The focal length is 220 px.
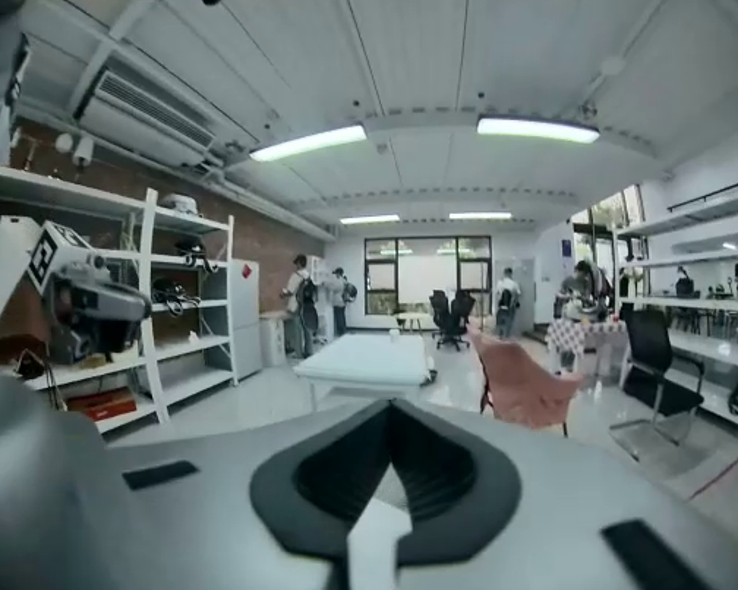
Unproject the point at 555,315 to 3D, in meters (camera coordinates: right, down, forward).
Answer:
(4.495, 0.519, 4.218)

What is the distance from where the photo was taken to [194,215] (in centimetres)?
181.0

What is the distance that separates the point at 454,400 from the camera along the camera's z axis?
6.595ft

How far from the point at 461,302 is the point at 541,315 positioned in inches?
103.07

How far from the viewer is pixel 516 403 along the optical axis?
3.439ft

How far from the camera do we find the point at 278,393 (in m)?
2.272

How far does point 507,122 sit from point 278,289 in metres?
4.247

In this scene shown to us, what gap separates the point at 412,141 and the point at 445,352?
10.774 feet

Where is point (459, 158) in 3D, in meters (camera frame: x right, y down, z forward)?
(1.166, -1.823, 2.478)

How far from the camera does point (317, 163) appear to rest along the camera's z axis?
271.4 centimetres

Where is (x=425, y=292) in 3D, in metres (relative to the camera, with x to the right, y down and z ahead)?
(1.326, -0.068, 5.041)

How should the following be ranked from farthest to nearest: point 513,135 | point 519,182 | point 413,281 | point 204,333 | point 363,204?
point 413,281 > point 363,204 > point 519,182 > point 204,333 > point 513,135

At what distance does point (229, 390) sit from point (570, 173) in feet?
17.653

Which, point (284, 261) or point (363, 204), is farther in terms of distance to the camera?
point (284, 261)

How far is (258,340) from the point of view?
2.824 metres

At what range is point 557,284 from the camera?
13.638 ft

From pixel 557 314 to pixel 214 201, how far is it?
23.332 ft

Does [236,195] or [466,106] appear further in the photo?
[236,195]

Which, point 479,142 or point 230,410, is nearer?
point 230,410

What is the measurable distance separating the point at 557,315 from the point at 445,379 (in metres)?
3.979

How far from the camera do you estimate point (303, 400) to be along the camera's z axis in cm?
212.6

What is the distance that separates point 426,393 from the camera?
2236 millimetres

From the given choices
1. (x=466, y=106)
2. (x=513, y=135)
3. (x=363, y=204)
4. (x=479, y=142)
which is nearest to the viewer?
(x=466, y=106)
